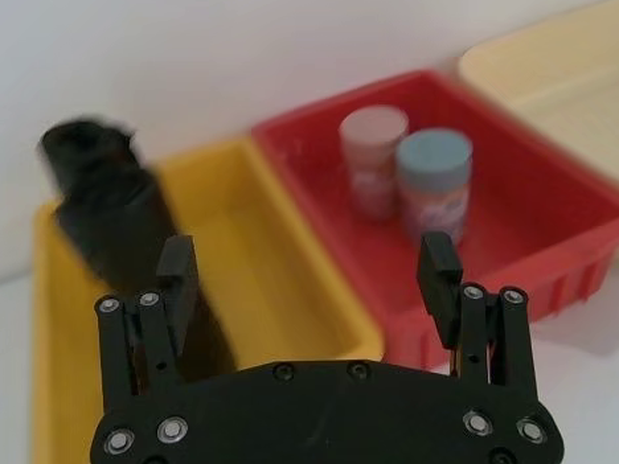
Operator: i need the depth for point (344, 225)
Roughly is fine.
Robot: About 44 cm
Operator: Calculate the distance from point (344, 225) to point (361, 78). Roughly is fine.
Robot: About 14 cm
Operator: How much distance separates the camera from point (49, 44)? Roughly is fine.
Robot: About 34 cm
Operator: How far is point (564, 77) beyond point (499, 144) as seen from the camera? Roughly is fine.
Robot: About 12 cm
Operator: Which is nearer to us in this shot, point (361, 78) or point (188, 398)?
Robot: Point (188, 398)
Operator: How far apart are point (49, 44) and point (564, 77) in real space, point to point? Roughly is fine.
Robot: About 48 cm
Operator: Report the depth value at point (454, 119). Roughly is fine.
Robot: About 46 cm
